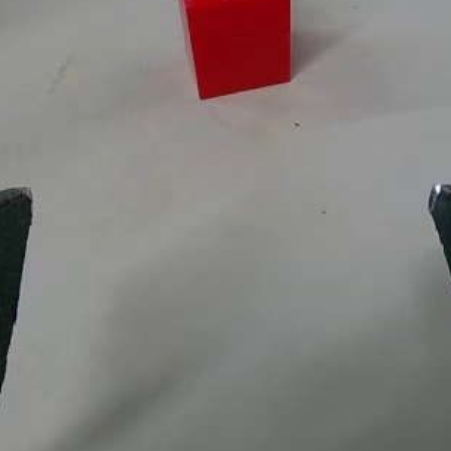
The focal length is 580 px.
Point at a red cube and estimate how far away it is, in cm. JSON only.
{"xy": [235, 12], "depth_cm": 16.2}
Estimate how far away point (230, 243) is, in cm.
14.2
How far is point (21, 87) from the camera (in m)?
0.196
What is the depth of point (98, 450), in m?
0.113
